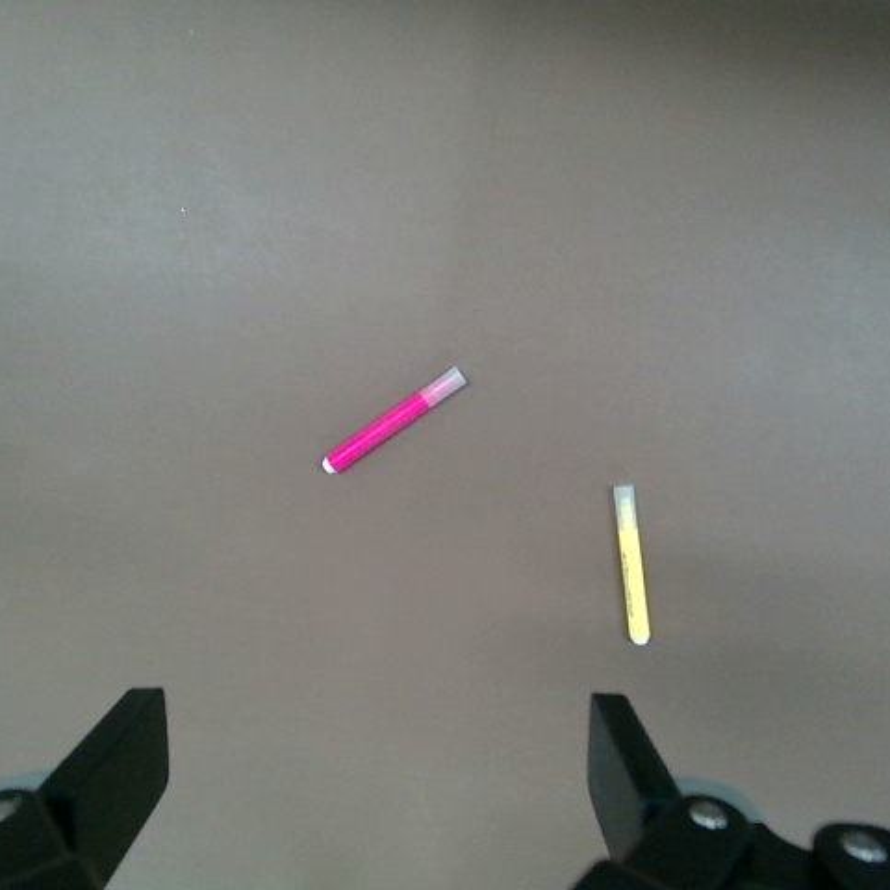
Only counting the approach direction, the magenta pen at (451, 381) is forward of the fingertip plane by 16.6 inches.
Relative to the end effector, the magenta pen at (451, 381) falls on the right.
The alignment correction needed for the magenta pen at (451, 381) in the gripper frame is 1.2 inches right and 2.6 inches up.
